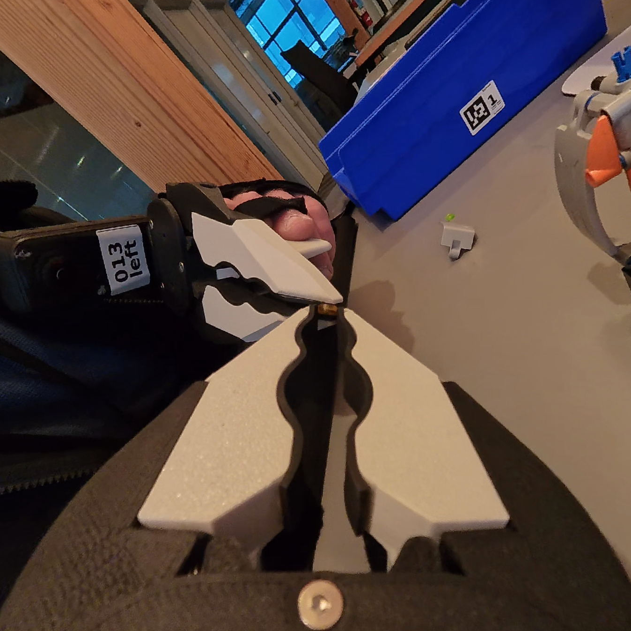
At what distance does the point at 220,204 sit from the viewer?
0.19 m

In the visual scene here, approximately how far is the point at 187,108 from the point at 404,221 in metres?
0.56

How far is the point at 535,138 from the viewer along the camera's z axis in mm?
344

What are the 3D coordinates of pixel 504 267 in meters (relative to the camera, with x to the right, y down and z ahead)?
(0.129, -0.032, 0.255)

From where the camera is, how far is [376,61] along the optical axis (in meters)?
2.01

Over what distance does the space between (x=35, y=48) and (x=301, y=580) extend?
948 millimetres

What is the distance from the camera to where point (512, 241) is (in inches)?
10.54

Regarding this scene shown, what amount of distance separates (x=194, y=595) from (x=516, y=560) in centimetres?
4.7

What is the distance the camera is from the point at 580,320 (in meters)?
0.19

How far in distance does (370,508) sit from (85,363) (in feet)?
1.02

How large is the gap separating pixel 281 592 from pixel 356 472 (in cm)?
2.6

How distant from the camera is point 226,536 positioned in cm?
5.8

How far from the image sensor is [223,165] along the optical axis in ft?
2.56

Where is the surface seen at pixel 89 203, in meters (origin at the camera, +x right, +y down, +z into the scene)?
(-1.908, -0.929, 3.361)

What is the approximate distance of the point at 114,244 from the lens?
234 mm

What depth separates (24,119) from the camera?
10.679 ft

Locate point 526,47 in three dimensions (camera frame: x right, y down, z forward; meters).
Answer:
(0.204, -0.255, 0.378)
